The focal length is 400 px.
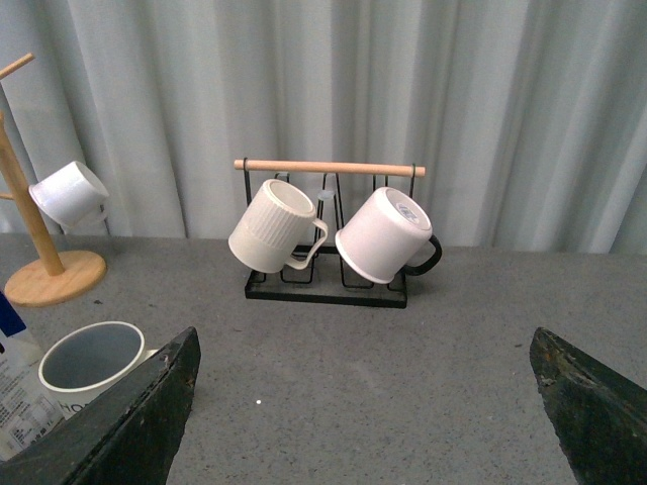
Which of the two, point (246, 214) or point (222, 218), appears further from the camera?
point (222, 218)

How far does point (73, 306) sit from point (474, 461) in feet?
1.75

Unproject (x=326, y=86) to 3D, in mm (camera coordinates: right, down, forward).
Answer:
(3, -232, 578)

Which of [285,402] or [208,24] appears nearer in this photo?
[285,402]

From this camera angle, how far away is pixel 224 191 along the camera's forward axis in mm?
672

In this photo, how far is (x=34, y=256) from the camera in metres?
0.67

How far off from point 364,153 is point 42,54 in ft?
1.63

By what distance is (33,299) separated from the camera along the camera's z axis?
21.82 inches

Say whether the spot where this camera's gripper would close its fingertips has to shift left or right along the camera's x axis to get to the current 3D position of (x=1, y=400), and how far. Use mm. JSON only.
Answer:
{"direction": "left", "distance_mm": 256}

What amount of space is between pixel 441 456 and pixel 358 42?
0.53 meters

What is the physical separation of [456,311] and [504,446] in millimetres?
197

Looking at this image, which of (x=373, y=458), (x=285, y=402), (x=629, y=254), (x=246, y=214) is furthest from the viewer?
(x=629, y=254)

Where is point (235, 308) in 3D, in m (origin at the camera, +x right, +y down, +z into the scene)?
(-0.122, 0.084, 0.551)

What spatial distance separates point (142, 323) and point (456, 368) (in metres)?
0.40

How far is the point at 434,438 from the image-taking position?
383 mm

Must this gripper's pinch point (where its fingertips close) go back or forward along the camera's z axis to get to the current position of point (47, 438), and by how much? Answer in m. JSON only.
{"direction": "back", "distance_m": 0.037}

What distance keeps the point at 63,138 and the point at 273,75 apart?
1.148 feet

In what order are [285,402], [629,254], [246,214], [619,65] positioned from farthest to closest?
[629,254] → [619,65] → [246,214] → [285,402]

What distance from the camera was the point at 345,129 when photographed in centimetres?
63.2

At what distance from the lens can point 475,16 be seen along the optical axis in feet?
1.78

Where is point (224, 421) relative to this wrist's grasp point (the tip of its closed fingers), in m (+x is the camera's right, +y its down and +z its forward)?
(-0.106, 0.151, 0.298)

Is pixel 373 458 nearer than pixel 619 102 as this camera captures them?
Yes

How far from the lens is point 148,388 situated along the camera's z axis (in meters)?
0.07

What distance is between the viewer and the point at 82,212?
55.9 cm

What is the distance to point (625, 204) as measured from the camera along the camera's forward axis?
635mm

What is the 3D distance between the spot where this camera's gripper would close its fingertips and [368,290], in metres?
0.48

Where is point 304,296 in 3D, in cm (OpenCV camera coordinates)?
(-2.7, 6.8, 56.2)
